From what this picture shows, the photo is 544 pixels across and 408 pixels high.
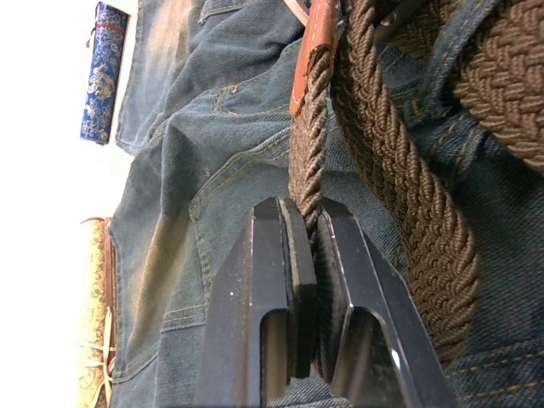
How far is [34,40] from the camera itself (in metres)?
0.54

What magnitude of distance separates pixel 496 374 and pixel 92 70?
594mm

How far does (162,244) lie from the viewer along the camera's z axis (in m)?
0.28

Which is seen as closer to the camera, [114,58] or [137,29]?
[137,29]

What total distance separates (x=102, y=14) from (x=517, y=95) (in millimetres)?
588

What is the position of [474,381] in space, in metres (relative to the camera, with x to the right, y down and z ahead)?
(0.064, 0.055, 0.102)

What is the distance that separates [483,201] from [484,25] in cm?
5.1

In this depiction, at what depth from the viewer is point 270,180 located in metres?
0.20

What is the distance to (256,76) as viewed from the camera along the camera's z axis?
0.20m

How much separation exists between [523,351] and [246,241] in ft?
0.28

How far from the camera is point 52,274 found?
483 mm

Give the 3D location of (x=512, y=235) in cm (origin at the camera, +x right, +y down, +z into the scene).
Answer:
(7.2, 0.9, 9.8)

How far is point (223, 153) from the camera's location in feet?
0.67

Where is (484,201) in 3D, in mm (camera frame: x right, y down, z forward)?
(67, 0, 103)

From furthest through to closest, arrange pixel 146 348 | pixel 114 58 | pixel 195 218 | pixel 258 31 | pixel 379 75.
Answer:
1. pixel 114 58
2. pixel 146 348
3. pixel 195 218
4. pixel 258 31
5. pixel 379 75

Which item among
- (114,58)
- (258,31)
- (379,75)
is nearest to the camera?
(379,75)

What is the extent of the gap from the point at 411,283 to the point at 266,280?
52mm

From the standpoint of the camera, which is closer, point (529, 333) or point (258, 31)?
point (529, 333)

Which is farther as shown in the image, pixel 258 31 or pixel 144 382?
pixel 144 382

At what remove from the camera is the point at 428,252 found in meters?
0.09

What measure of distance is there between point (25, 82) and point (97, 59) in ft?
0.42

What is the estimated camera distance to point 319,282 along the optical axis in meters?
0.07

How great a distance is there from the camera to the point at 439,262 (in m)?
0.09
